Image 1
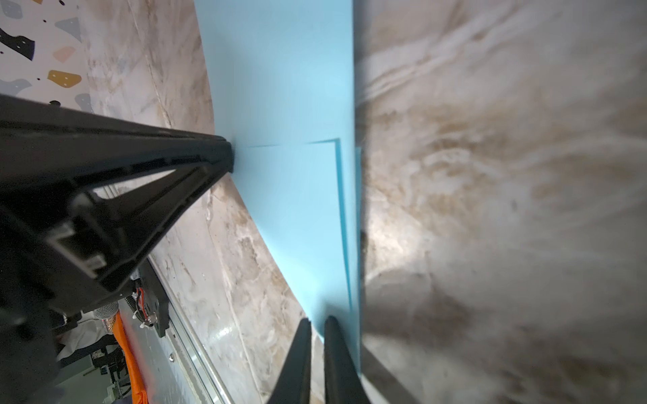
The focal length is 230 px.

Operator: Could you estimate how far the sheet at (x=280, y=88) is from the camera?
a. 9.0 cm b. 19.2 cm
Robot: a
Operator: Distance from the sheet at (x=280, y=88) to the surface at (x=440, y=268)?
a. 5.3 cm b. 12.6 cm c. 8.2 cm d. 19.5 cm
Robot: c
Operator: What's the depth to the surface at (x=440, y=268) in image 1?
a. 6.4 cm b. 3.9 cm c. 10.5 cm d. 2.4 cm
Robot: a
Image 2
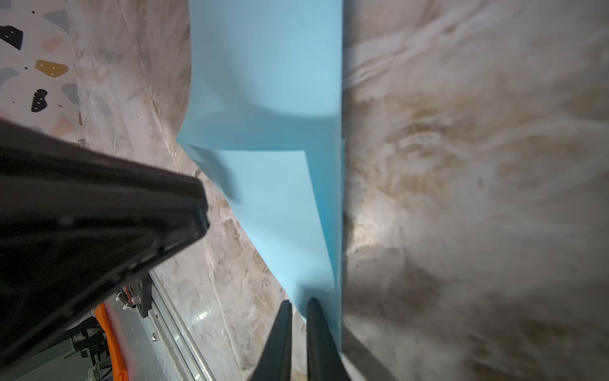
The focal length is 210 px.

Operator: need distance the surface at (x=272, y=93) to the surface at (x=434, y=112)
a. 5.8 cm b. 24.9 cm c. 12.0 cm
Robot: a
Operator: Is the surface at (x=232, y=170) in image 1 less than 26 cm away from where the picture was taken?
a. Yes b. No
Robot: a
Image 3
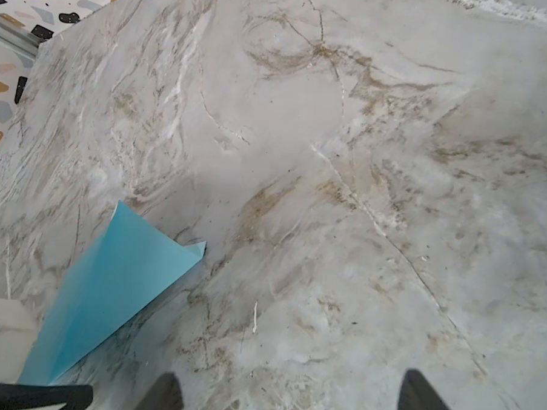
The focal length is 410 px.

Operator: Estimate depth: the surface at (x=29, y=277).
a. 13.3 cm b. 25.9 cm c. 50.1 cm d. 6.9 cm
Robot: c
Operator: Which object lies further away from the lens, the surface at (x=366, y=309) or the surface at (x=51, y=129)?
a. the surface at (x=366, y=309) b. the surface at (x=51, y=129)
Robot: b
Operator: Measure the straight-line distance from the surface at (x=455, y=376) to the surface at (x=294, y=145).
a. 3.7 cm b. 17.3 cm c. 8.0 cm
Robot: b
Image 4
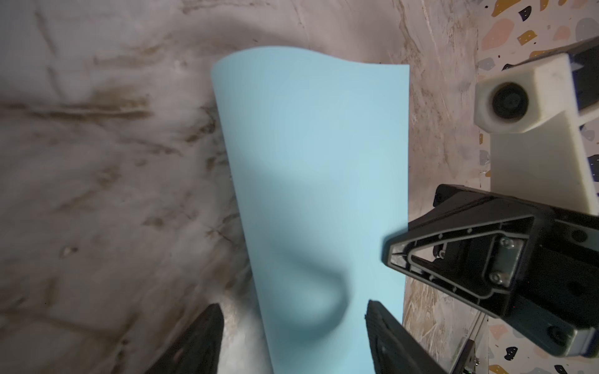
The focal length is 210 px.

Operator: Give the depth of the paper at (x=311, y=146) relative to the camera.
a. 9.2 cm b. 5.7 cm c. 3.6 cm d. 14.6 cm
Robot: a
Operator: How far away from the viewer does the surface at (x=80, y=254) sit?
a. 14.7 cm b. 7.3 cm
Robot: b
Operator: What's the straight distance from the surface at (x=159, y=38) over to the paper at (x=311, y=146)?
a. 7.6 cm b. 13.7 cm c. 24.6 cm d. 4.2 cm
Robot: a
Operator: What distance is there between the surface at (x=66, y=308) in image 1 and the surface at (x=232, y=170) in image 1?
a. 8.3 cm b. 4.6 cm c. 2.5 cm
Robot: a
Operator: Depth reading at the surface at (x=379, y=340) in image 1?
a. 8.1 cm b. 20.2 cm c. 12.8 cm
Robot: a
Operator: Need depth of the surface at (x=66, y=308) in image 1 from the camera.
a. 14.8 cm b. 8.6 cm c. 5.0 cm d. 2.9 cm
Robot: b
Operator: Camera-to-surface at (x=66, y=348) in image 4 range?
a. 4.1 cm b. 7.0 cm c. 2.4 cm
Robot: b
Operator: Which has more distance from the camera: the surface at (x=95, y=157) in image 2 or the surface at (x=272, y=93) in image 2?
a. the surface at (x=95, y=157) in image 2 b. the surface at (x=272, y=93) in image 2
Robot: b
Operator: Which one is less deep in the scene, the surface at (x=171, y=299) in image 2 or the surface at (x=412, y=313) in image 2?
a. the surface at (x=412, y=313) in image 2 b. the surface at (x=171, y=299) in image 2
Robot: a
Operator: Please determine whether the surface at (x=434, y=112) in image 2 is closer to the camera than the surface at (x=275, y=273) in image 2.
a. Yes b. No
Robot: a
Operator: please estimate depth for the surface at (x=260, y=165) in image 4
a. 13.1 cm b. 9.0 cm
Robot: b
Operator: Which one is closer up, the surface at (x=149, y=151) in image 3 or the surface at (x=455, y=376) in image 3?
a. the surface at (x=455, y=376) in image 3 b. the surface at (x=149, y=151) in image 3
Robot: a
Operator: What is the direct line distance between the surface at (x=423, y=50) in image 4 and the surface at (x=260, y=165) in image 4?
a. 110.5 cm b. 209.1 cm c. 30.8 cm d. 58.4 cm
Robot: c
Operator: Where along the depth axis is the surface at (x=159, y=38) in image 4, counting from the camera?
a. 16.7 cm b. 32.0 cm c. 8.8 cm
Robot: c
